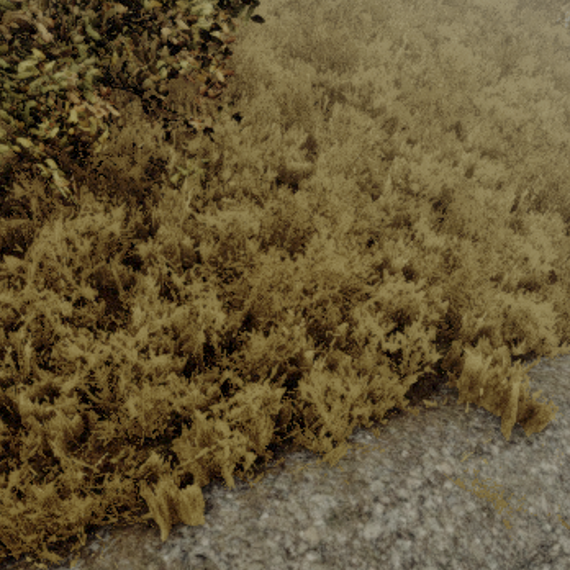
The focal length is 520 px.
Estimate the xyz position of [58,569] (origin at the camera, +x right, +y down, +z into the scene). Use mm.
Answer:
(-1099, 1407, 2580)

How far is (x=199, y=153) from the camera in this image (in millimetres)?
4841

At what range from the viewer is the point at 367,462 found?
314 centimetres

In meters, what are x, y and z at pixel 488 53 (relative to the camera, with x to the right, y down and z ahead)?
(3.24, -3.58, 8.29)

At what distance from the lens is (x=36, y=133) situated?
370cm

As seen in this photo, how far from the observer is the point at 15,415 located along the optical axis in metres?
3.41

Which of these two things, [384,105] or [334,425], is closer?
[334,425]

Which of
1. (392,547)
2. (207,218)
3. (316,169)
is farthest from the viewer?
(316,169)

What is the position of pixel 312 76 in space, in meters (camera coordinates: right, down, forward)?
(0.37, -2.44, 6.51)

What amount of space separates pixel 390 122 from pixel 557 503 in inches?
193

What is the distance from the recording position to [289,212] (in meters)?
4.45

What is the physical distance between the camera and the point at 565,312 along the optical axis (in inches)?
188

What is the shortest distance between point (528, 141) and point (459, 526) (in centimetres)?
500

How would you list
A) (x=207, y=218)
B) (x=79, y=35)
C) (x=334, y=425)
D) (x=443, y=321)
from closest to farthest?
(x=334, y=425) < (x=79, y=35) < (x=207, y=218) < (x=443, y=321)

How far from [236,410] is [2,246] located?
2.36 meters

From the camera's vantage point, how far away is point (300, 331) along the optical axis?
3931 millimetres

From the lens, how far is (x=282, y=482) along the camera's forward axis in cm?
302

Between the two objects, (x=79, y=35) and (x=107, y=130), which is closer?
(x=79, y=35)

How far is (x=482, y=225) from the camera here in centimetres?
535

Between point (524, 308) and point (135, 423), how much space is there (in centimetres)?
334

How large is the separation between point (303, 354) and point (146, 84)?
85.8 inches

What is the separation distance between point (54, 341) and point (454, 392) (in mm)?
2855
